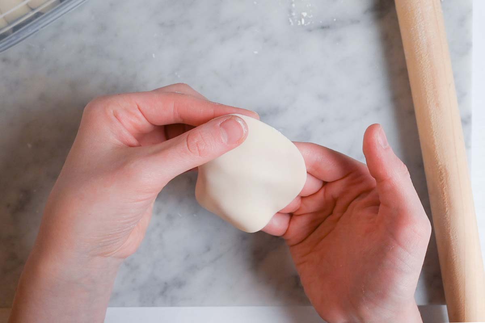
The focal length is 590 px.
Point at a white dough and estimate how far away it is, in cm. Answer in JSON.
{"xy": [252, 178], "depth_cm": 36.2}
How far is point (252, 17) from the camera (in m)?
0.430
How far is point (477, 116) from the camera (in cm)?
42.5
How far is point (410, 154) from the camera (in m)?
0.420
